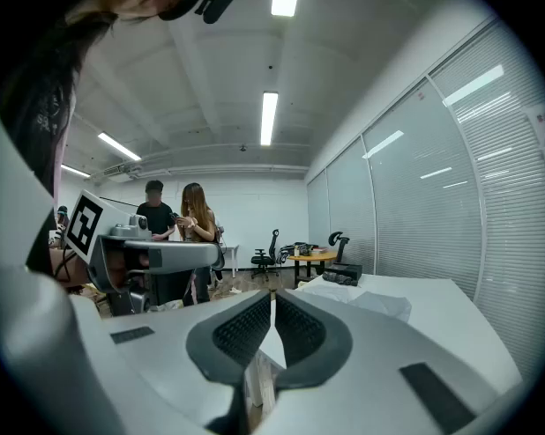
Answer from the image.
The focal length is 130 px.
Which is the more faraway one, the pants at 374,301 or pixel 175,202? Pixel 175,202.
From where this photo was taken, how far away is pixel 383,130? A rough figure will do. Approx. 1.1 meters.
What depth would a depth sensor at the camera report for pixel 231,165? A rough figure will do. Approx. 3.1 meters.
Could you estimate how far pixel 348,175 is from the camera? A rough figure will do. Approx. 1.8 meters.
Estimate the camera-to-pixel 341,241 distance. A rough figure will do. Approx. 1.3 meters.
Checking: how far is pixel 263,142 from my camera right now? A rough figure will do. Approx. 2.4 meters.
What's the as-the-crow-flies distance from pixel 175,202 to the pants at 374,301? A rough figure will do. Approx. 4.3 meters.
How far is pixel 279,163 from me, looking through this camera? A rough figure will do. Approx. 3.5 meters.
